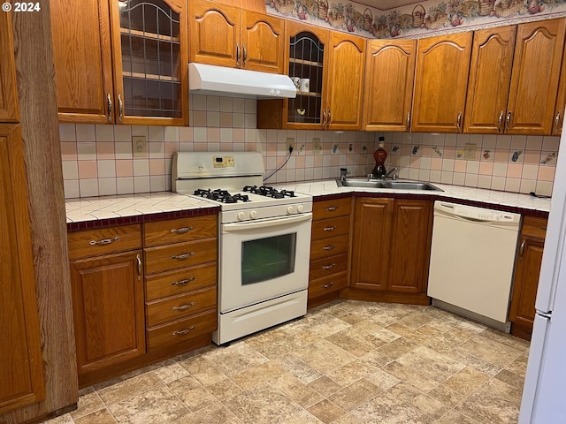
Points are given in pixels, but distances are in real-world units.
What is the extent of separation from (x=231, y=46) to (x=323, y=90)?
2.83 feet

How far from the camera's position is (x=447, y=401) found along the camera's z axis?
2.14 metres

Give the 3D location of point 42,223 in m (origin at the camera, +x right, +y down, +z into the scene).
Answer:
(-1.01, 0.05, 1.75)

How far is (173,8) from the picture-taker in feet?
7.79

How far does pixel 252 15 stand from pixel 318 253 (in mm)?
1690

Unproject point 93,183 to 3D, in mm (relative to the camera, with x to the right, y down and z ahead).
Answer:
(-1155, -175, 2537)

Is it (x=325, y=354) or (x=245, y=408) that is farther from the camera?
(x=325, y=354)

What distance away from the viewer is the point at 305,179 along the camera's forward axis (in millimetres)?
3617

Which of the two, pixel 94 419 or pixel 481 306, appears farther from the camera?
pixel 481 306

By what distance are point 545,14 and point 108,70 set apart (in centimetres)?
299

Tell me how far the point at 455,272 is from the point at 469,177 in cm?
91

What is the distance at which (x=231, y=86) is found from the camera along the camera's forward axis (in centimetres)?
249

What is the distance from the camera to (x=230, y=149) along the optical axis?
311cm

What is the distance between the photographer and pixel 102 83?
2195 millimetres

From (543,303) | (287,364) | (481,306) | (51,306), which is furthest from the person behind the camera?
(481,306)

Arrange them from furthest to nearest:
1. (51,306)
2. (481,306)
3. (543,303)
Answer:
(481,306) > (51,306) > (543,303)

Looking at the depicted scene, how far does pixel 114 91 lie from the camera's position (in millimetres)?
2238

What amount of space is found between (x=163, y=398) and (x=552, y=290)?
1.79m

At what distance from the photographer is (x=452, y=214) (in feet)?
9.82

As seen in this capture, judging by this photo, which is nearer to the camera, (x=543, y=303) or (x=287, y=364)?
(x=543, y=303)

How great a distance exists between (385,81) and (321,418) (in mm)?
2569

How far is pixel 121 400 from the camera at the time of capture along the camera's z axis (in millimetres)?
2070

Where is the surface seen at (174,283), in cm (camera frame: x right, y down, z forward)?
(-61, 40, 235)
